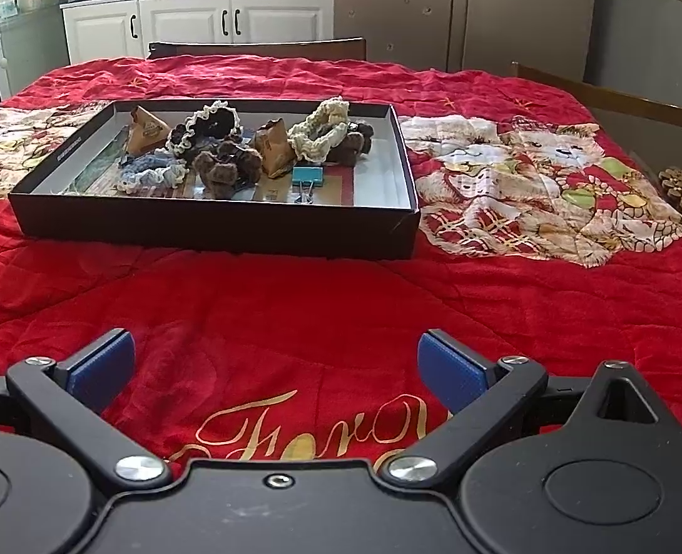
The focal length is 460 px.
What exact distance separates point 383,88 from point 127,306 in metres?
0.511

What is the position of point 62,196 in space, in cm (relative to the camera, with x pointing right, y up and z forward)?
(-20.8, 5.7, 30.1)

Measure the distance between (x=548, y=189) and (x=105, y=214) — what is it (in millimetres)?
403

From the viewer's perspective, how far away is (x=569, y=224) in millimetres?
381

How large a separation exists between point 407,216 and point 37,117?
21.55 inches

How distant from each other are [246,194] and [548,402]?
33.2 cm

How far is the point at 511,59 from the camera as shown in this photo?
55.04 inches

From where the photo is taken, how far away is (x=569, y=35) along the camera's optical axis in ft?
4.327

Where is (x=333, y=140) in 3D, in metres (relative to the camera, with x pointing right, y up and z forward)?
(-0.006, 0.122, 0.406)

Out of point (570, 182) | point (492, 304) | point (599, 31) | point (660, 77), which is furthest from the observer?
point (599, 31)

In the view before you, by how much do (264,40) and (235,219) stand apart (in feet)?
5.794

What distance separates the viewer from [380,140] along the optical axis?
18.18 inches

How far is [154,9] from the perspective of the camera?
1.704 m

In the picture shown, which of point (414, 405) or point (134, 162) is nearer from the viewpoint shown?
point (414, 405)

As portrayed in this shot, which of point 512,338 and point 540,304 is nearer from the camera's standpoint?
point 512,338

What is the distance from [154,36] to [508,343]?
2100 mm

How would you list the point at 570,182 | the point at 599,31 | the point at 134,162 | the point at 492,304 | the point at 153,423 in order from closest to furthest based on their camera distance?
the point at 153,423, the point at 492,304, the point at 134,162, the point at 570,182, the point at 599,31

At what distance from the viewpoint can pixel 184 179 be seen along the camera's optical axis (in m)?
0.396

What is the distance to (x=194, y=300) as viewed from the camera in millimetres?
287

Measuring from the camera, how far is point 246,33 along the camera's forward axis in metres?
1.761

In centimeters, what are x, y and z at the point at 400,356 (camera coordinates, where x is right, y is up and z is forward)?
(3.4, -4.6, 26.4)

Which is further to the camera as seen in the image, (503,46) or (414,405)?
(503,46)

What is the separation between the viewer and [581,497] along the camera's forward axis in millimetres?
51
